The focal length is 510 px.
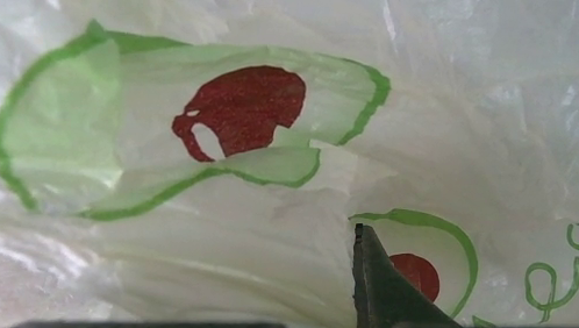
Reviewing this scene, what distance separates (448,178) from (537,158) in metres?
0.039

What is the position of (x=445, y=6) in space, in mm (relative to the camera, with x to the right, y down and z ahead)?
(57, -58, 179)

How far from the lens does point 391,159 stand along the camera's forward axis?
164mm

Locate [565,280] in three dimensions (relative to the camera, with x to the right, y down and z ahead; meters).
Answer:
(0.107, 0.046, 0.183)

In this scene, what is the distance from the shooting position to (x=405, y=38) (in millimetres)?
173

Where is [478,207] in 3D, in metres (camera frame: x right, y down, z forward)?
(0.069, 0.016, 0.175)

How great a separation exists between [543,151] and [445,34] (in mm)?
57

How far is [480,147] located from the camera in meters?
0.173

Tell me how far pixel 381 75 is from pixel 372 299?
98 mm

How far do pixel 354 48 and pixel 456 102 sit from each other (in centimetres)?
4.1

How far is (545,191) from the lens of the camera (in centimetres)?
18.0

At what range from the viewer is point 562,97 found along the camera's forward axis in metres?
0.179

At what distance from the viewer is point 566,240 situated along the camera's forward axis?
0.599ft

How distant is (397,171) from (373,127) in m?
0.017

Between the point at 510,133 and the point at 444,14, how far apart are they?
0.050 metres

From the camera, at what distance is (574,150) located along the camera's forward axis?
180mm

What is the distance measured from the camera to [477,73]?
0.577 feet

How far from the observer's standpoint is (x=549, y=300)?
182 mm
